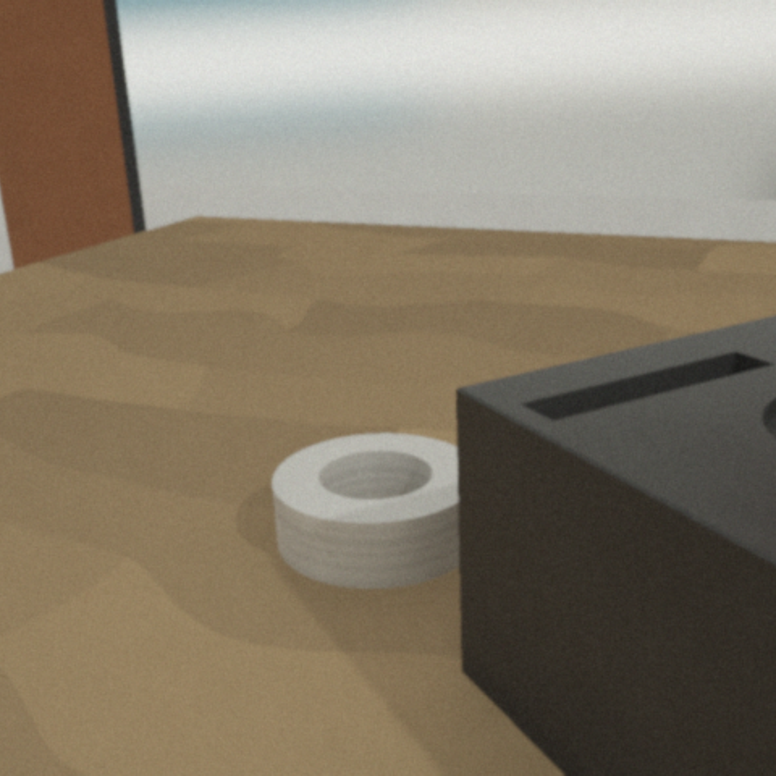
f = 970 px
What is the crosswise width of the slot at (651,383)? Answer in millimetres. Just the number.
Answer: 10
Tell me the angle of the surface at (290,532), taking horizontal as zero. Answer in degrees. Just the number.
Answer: 90
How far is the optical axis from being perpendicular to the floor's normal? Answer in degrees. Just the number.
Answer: 20
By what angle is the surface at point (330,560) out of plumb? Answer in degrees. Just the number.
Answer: 0
